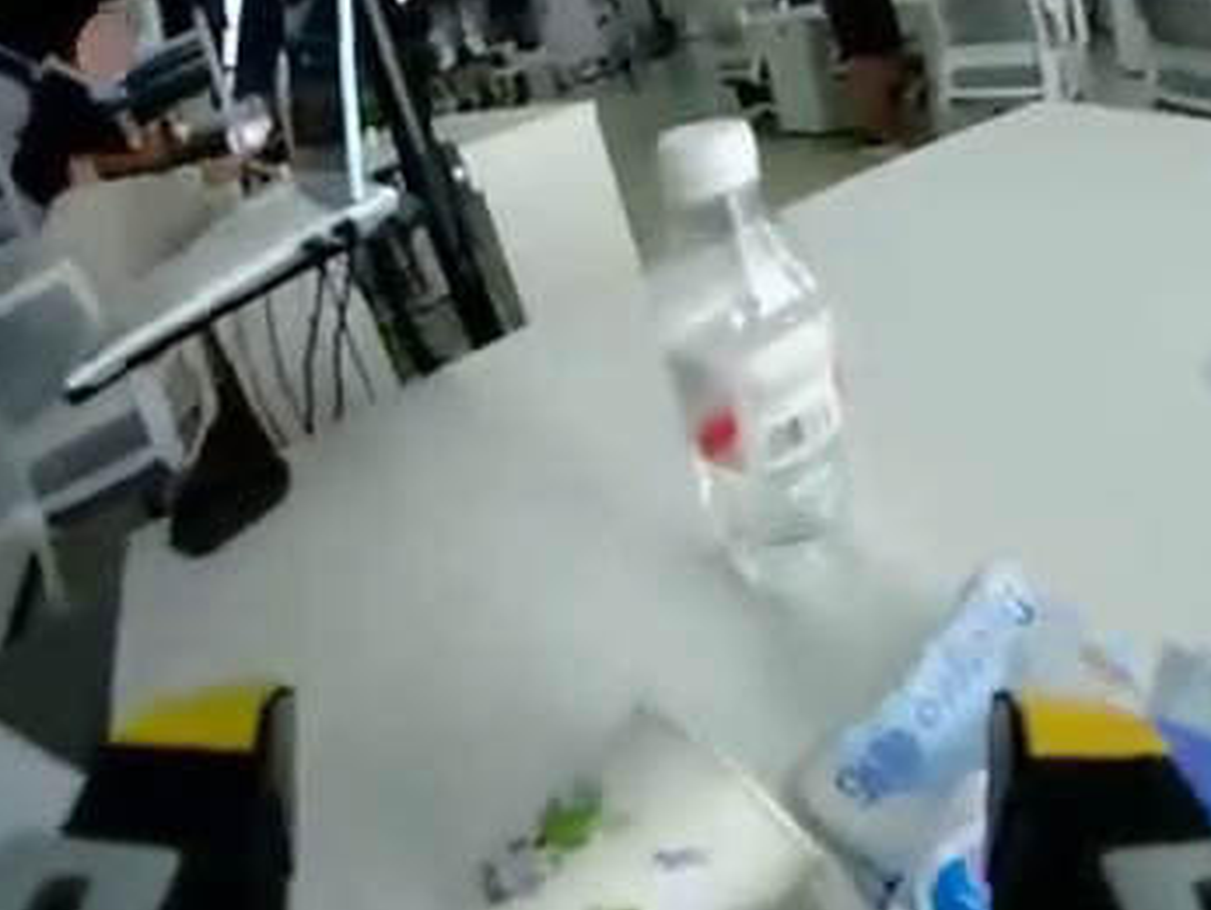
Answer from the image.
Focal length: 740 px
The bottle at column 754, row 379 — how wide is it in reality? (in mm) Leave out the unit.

59

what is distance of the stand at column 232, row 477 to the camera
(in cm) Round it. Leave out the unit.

45

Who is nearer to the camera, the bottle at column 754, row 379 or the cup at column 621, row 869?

cup

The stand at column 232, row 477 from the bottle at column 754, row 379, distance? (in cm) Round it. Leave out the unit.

39

